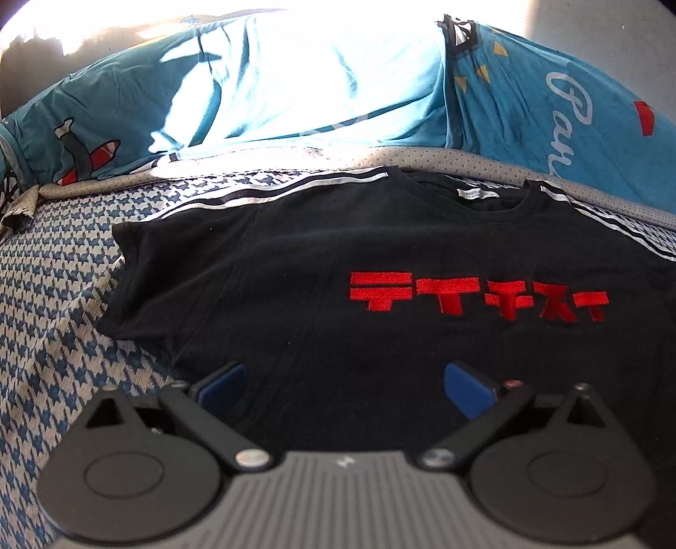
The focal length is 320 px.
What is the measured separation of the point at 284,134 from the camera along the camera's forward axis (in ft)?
1.02

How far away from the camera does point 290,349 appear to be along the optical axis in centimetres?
17.9

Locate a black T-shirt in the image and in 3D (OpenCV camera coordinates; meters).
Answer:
(295,275), at (-0.034, -0.011, 0.210)

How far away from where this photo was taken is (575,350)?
0.583ft

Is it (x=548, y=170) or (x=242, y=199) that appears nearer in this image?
(x=242, y=199)

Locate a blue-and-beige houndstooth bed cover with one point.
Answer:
(55, 304)

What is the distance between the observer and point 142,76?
0.26m

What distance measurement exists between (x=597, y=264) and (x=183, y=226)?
14.32 inches

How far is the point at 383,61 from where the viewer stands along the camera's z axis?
0.871 ft

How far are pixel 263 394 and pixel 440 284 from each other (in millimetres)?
133

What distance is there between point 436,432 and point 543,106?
0.37 m

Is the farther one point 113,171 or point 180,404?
point 113,171

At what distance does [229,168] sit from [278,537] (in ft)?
1.09

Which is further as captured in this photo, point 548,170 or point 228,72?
point 548,170

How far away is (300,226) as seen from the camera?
0.24m

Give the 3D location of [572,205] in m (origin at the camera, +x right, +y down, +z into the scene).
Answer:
(0.262, -0.100, 0.285)

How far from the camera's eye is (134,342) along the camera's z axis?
0.18m

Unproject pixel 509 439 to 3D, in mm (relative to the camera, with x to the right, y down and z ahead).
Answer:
(38, 34, 60)

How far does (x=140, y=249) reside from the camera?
20.4 cm
